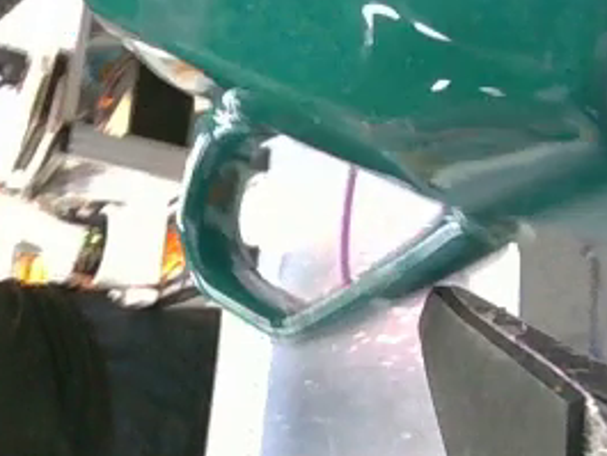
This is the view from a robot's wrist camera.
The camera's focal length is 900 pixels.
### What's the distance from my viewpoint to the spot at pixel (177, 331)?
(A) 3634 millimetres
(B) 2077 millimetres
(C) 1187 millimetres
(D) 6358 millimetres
C

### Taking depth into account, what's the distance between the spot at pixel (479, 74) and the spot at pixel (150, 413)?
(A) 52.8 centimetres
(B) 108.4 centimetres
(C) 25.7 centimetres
B

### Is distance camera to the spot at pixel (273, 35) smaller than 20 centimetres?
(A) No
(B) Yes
B

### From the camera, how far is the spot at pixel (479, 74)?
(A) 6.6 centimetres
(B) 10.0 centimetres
B

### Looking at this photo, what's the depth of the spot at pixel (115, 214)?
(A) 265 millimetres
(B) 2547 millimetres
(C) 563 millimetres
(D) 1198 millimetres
D

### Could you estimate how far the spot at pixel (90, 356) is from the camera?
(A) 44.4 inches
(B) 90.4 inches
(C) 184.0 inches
A

